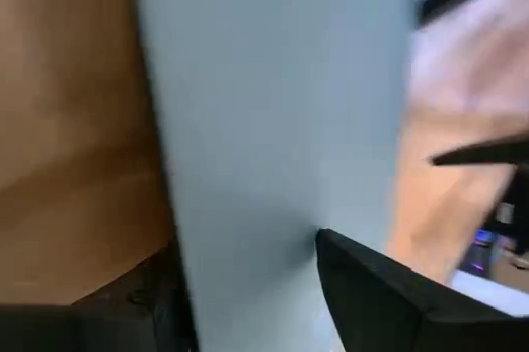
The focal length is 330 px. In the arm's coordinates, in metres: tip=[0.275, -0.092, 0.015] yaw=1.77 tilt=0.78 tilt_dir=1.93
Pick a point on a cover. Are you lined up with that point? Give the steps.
Cover: pixel (278, 129)
Where the gripper would land if it went straight down: (250, 240)
Offset right in the image ≈ -0.003 m
Offset up in the image ≈ 0.037 m
Image right, in the arm's axes = (cos(yaw), sin(yaw)) = (cos(1.77), sin(1.77)) = (-0.198, 0.980)
Image up, in the arm's axes = (-sin(yaw), cos(yaw)) = (-0.980, -0.198)
Move = offset right * image right + offset up * image up = -0.003 * (-0.198, 0.980) + 0.037 * (-0.980, -0.198) = (-0.036, -0.010) m
New position = tip + move = (0.275, -0.092) + (-0.036, -0.010) = (0.239, -0.102) m
Length of the move = sqrt((-0.036)^2 + (-0.010)^2) = 0.037 m
Lined up (within 0.02 m)? 0.037 >= 0.02, so no
